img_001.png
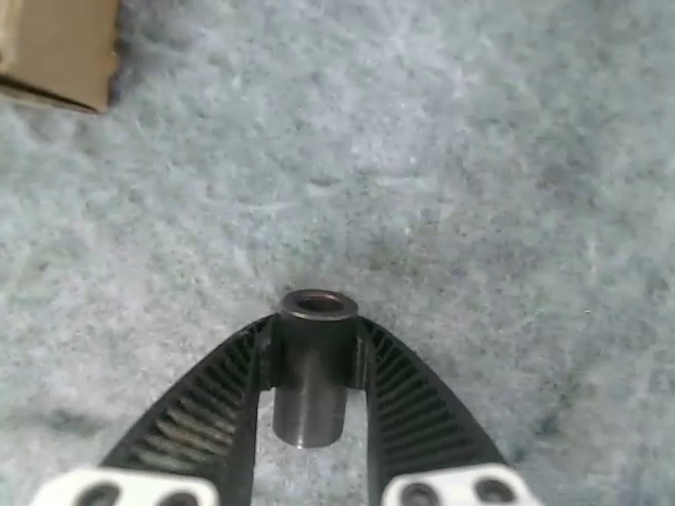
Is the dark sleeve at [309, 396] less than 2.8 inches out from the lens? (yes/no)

No

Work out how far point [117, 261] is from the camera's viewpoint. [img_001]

4.9 inches

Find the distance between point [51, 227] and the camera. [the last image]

4.9 inches

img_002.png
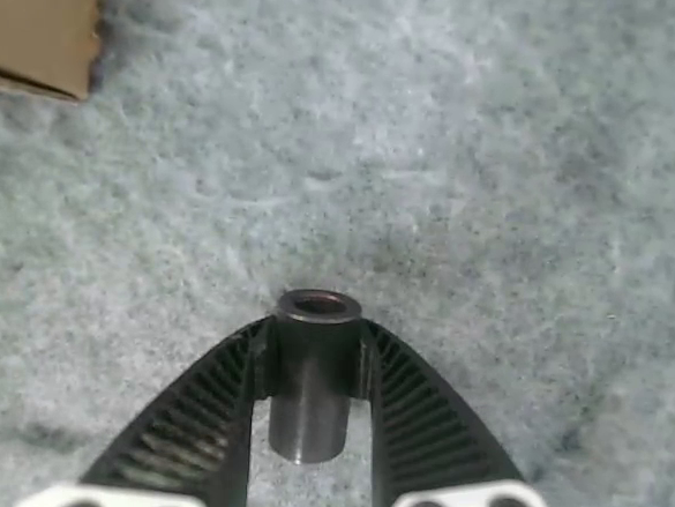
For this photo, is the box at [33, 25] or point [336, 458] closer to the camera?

The box at [33, 25]

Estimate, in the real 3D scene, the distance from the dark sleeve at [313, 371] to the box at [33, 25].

3.4 inches

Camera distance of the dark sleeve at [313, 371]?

4.4 inches

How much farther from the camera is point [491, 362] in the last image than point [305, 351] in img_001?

0.8 inches

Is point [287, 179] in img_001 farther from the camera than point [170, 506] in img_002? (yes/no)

Yes

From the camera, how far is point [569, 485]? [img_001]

5.3 inches

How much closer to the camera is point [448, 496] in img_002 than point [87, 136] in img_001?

1.9 inches

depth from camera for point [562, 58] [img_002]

4.8 inches

